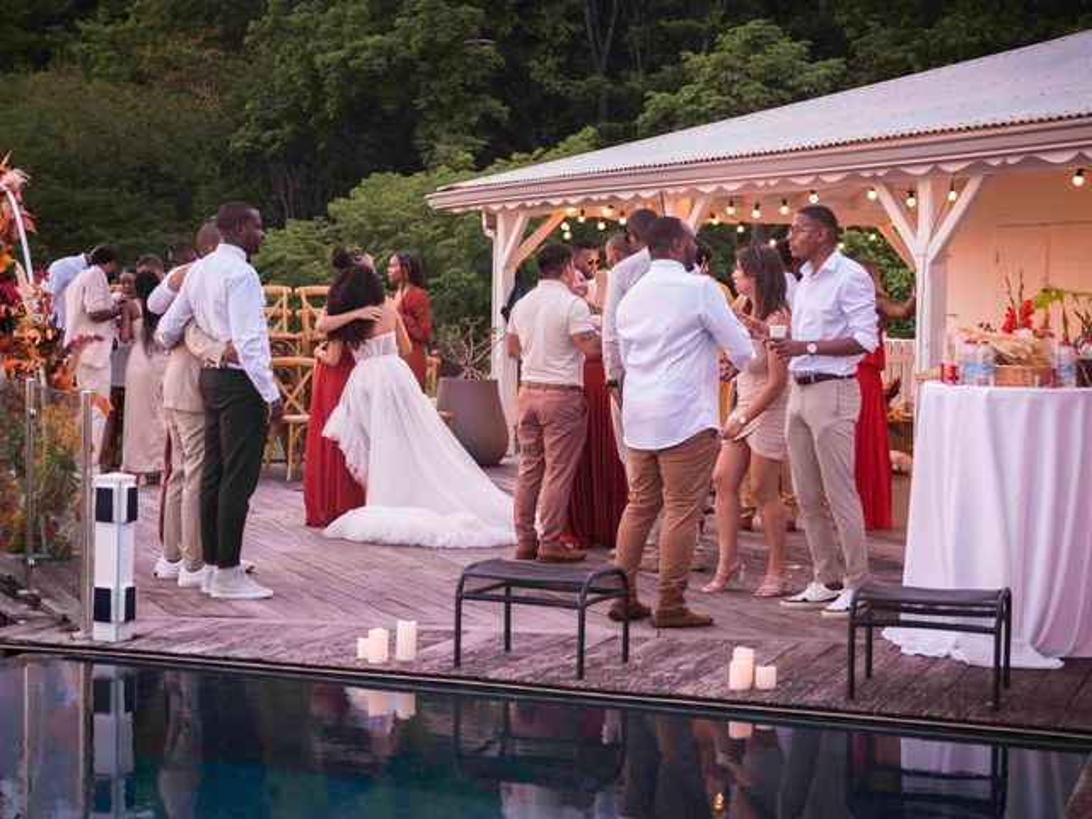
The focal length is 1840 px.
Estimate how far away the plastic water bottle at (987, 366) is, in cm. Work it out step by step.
Opposite edges: (986, 341), (985, 385)
Real size ≈ 18.9 cm
Size in the image = √((986 - 985)² + (385 - 341)²) = 44 px
Distance = focal length · real size / size in the image = 1840 · 18.9 / 44 = 790.4 cm
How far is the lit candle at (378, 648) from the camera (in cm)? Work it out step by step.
Opposite edges: (379, 627), (378, 664)
Real size ≈ 15.6 cm
Size in the image = √((379 - 378)² + (664 - 627)²) = 37 px
Distance = focal length · real size / size in the image = 1840 · 15.6 / 37 = 775.8 cm
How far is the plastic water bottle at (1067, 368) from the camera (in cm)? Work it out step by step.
Opposite edges: (1064, 343), (1066, 387)
Real size ≈ 18.6 cm
Size in the image = √((1066 - 1064)² + (387 - 343)²) = 44 px
Distance = focal length · real size / size in the image = 1840 · 18.6 / 44 = 777.8 cm
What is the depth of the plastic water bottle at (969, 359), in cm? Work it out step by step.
Opposite edges: (968, 339), (968, 385)
Real size ≈ 19.6 cm
Size in the image = 385 - 339 = 46 px
Distance = focal length · real size / size in the image = 1840 · 19.6 / 46 = 784.0 cm
